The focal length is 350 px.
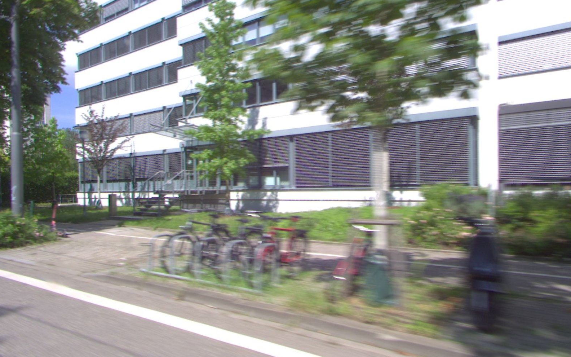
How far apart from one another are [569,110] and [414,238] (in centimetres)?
930

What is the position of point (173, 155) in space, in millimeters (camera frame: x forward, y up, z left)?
(26621, 1628, 8187)

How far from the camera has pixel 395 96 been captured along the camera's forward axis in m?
4.58

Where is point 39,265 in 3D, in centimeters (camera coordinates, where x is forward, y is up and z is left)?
(784, -179, 526)

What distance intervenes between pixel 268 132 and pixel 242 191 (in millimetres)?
4314

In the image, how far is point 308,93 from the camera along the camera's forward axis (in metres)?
4.35

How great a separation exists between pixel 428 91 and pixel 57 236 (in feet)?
40.5

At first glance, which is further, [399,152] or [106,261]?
[399,152]

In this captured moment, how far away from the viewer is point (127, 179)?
29.1 meters

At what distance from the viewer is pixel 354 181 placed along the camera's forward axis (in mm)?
15909

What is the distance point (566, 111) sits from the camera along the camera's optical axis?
1271 cm

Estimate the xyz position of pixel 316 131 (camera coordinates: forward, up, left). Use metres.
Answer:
(16.86, 2.16, -1.51)

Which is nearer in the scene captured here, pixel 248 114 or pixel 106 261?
pixel 106 261

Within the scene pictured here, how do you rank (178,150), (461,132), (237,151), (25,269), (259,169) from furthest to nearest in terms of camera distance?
(178,150)
(259,169)
(237,151)
(461,132)
(25,269)

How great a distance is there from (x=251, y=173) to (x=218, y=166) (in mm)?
5186

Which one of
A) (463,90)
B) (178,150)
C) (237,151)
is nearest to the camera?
(463,90)

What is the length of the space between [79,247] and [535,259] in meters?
11.0

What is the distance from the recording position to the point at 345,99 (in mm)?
4708

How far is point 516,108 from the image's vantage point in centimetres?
1353

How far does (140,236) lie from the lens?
456 inches

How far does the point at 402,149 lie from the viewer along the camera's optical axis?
14.9 m

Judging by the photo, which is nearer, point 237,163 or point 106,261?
point 106,261

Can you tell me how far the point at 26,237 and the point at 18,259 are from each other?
2.99 meters
